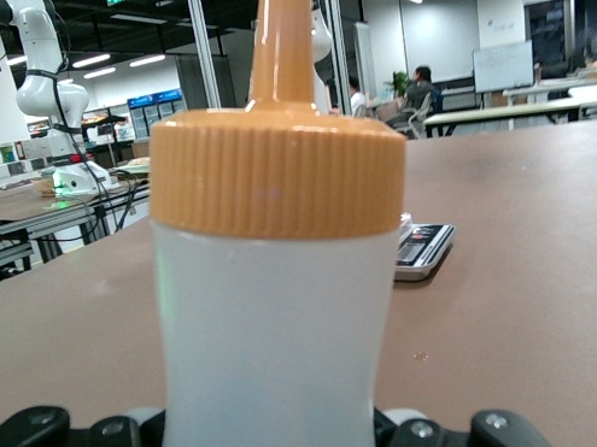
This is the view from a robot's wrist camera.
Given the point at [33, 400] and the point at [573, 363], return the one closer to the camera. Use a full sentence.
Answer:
In the depth comparison of the point at [33, 400] and the point at [573, 363], the closer one is the point at [573, 363].
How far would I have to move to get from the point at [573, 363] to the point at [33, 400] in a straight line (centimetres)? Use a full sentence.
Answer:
The segment joining the point at [573, 363] and the point at [33, 400] has a length of 39.8cm.
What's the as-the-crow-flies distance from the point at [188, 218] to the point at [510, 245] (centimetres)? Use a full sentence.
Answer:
The estimated distance from the point at [510, 245] to the point at [188, 218] is 52.0cm.
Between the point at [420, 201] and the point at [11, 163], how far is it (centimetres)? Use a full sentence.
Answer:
The straight-line distance between the point at [11, 163] and the point at [420, 201] is 198.5cm.
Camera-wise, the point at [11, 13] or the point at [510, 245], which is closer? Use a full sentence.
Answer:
Of the point at [11, 13] and the point at [510, 245], the shallower in depth is the point at [510, 245].
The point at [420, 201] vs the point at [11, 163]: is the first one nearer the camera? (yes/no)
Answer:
Yes.
